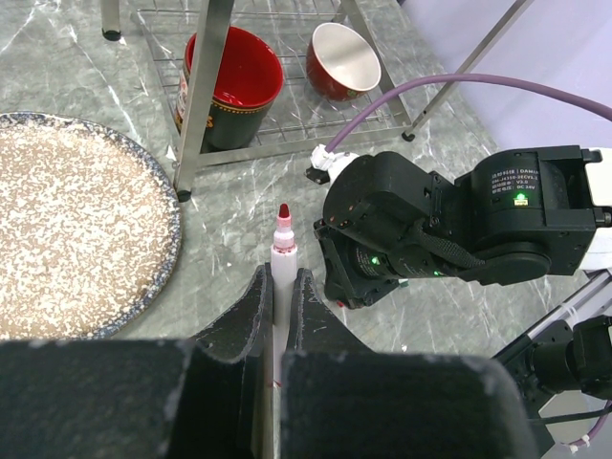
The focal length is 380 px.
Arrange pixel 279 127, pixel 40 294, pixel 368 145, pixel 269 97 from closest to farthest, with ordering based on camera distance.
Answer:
pixel 40 294 < pixel 269 97 < pixel 279 127 < pixel 368 145

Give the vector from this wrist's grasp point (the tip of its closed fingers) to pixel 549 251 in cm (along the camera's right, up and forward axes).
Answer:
(15.8, 0.6, 8.1)

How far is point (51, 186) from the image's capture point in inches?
15.63

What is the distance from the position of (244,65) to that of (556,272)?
15.13 inches

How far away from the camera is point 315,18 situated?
690 millimetres

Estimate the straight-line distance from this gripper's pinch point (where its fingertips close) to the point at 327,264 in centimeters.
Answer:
27.5

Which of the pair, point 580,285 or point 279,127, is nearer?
point 279,127

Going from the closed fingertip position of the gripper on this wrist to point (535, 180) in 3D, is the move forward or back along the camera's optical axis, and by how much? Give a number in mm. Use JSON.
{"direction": "forward", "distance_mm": 84}

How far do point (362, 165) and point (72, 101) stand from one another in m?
0.39

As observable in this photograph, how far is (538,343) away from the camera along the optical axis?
532 millimetres

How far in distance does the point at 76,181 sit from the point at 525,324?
0.64 m

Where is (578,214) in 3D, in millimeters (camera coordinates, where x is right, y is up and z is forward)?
(158, 10, 214)

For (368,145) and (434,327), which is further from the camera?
(368,145)

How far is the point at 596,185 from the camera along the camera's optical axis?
0.22 metres

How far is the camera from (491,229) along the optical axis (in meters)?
0.23

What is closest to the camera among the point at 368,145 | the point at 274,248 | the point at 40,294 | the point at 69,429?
the point at 69,429

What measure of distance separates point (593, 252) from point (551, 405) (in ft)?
1.31

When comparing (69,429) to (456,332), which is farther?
(456,332)

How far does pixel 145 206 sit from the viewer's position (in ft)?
1.39

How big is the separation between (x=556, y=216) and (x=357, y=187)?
0.12 metres

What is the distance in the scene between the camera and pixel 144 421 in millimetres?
30

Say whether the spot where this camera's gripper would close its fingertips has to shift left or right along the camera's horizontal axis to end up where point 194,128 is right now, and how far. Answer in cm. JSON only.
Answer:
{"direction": "left", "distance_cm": 9.8}

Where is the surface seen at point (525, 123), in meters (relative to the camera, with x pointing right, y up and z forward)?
(0.433, 0.212, 0.727)

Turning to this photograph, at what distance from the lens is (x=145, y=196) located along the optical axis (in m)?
0.43

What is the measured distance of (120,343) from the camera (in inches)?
1.35

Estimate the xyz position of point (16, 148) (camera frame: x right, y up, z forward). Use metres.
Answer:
(-0.311, 0.090, 0.400)

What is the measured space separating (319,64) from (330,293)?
0.995 ft
